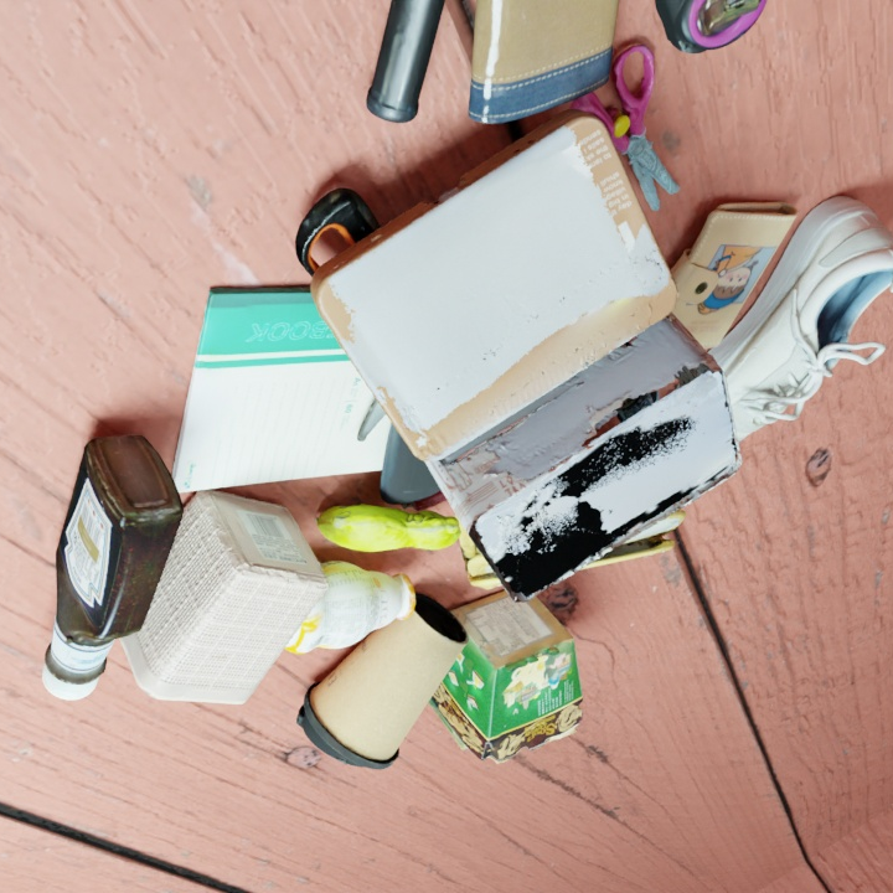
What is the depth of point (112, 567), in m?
0.66
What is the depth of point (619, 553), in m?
0.85
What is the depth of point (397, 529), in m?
0.78
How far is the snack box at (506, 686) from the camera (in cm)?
98.3
